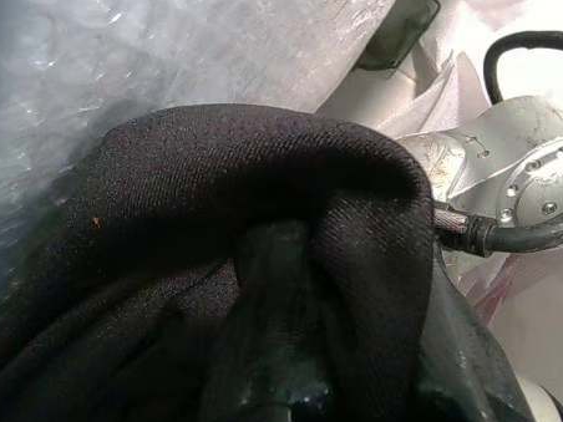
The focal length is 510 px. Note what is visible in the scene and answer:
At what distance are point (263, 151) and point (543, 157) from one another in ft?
0.46

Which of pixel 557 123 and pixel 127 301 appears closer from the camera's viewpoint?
pixel 127 301

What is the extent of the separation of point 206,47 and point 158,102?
15 millimetres

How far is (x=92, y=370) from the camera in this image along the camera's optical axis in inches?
3.94

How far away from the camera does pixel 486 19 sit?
39.0 cm

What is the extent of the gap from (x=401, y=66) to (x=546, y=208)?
29.6 centimetres

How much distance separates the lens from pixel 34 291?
96 mm

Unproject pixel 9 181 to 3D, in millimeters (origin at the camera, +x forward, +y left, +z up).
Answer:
(88, 48, 5)

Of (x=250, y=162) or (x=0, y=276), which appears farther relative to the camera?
(x=0, y=276)

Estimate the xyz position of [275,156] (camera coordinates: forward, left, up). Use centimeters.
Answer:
(7.3, 0.1, 0.8)

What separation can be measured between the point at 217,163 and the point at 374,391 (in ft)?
0.13

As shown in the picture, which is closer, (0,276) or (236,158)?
(236,158)

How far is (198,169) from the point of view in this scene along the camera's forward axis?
0.08m

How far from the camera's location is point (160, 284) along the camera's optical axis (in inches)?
3.83

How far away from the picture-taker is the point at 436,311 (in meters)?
0.06

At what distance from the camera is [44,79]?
3.03 inches

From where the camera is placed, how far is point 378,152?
0.07m

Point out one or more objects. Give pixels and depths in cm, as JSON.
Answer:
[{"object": "black garment", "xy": [199, 290], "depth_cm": 9.5}]
